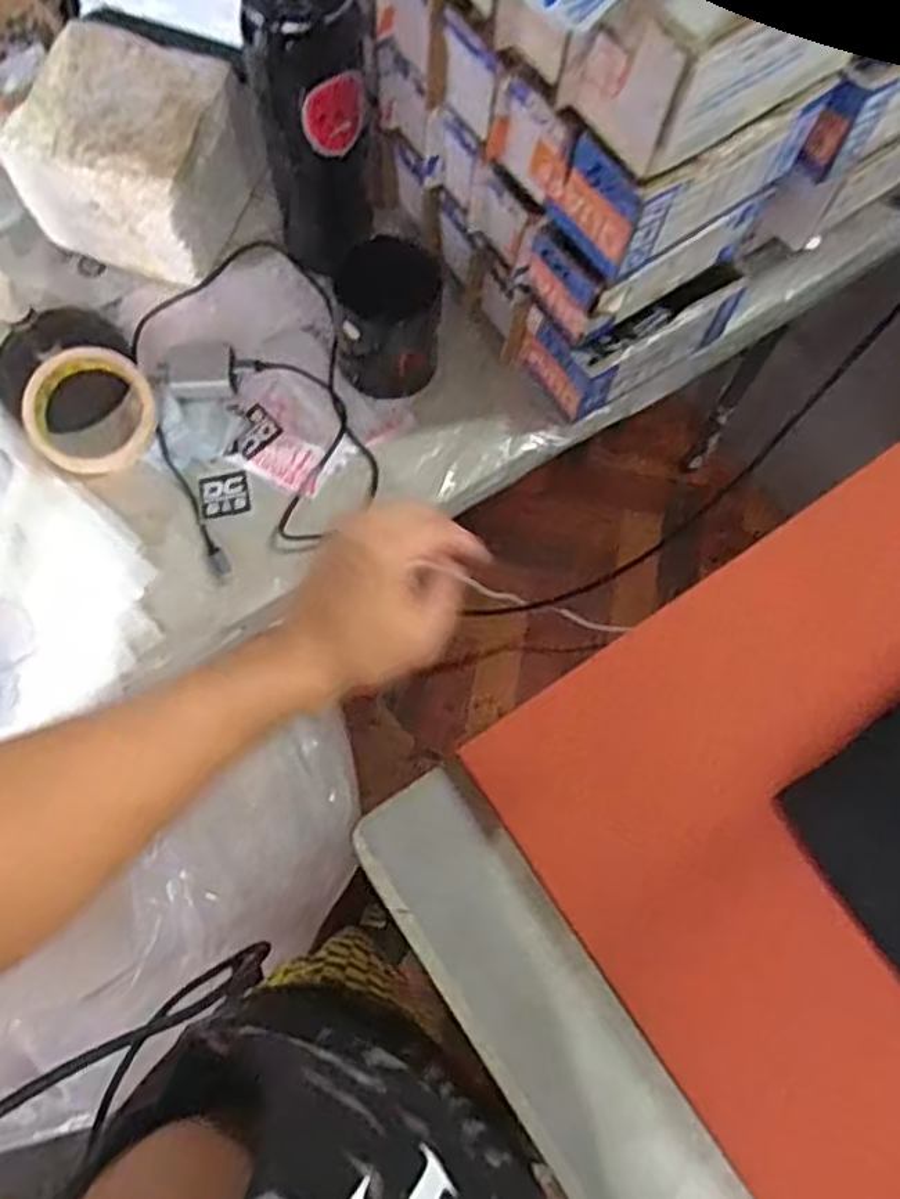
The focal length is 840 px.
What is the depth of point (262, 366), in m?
0.664
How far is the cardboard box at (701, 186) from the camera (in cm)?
50.6
